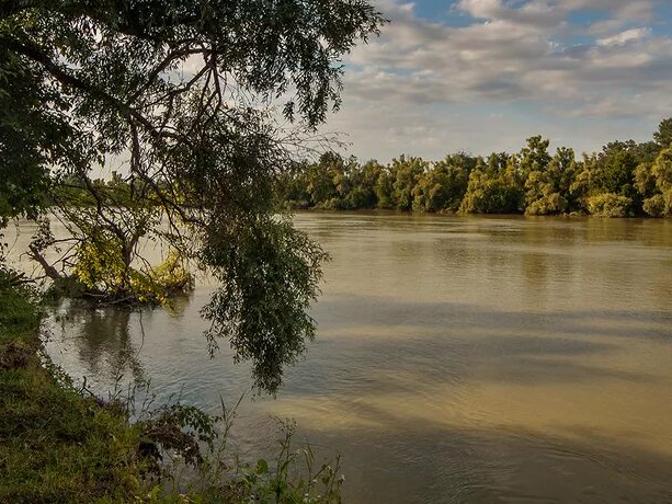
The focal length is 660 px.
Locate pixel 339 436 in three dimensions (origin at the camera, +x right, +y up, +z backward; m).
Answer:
(0.07, -2.99, -11.14)

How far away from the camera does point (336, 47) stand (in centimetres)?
956

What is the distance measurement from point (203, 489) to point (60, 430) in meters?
1.70

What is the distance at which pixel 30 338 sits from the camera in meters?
12.3

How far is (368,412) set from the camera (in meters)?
12.4

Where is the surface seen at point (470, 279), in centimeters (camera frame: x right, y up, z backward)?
(596, -117, -2922)

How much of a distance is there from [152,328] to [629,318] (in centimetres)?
1443

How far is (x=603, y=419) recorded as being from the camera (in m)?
12.0

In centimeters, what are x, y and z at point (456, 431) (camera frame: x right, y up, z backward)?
(206, -300, -1147)

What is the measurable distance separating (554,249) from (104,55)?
38.0 metres

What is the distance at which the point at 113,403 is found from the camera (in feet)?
34.3

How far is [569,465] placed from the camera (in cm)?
1009

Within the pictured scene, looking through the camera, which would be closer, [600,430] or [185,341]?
[600,430]

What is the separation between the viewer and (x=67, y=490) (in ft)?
19.4

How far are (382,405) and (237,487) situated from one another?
18.5 ft

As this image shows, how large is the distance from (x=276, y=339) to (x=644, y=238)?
49000mm

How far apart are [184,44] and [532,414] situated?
344 inches

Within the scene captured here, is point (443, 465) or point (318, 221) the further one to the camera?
point (318, 221)

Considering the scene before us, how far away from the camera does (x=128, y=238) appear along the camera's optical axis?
1179 cm

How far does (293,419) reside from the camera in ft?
38.8

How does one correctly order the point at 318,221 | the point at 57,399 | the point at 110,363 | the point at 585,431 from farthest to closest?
the point at 318,221 > the point at 110,363 > the point at 585,431 > the point at 57,399

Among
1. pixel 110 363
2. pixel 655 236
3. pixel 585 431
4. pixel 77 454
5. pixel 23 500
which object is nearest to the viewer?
pixel 23 500

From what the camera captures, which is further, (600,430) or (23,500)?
(600,430)
